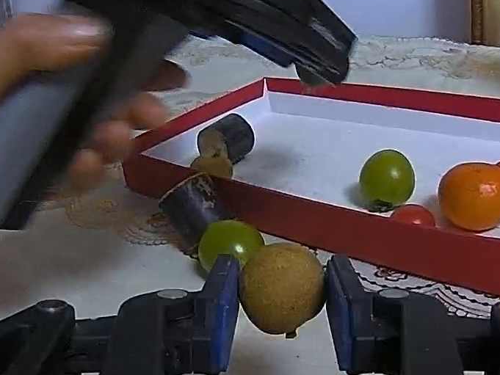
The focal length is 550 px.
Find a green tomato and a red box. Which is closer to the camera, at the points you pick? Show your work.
Green tomato: pixel (388, 175), depth ≈ 32.8 cm
Red box: pixel (314, 212), depth ≈ 29.4 cm
Compare the depths: 29.4 < 32.8
Closer to the camera: red box
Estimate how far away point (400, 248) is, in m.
0.270
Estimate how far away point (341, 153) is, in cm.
42.5
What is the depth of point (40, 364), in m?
0.068
